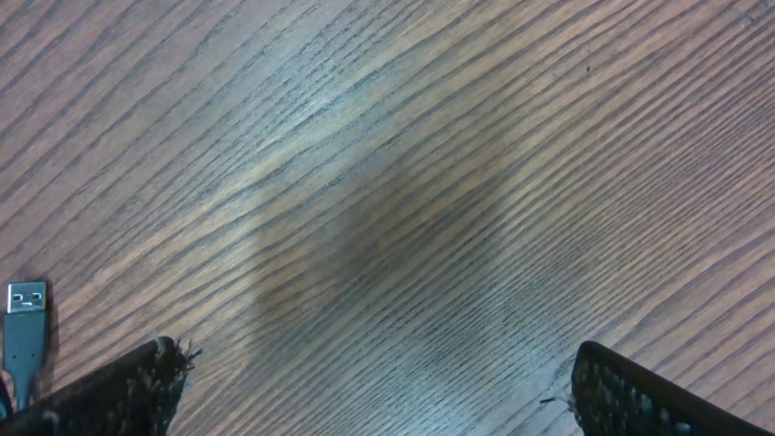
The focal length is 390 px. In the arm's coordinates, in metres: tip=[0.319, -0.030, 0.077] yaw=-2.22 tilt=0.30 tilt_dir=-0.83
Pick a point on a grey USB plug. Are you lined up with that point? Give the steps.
Grey USB plug: pixel (26, 325)
Going straight down, the gripper lands at: (373, 267)
Error right in the image ≈ -0.155 m
Error up in the image ≈ -0.025 m
Image right, in the arm's axes = (cos(yaw), sin(yaw)) = (cos(-2.22), sin(-2.22)) = (-0.605, -0.797)
Image up, in the arm's axes = (-sin(yaw), cos(yaw)) = (0.797, -0.605)
Move = error right * image right + error up * image up = -0.155 * (-0.605, -0.797) + (-0.025) * (0.797, -0.605) = (0.074, 0.139) m
Goal = tip + move = (0.319, -0.030) + (0.074, 0.139) = (0.393, 0.109) m
Distance to move = sqrt(0.074^2 + 0.139^2) = 0.157 m
Lined up (within 0.02 m)? 0.157 >= 0.02, so no
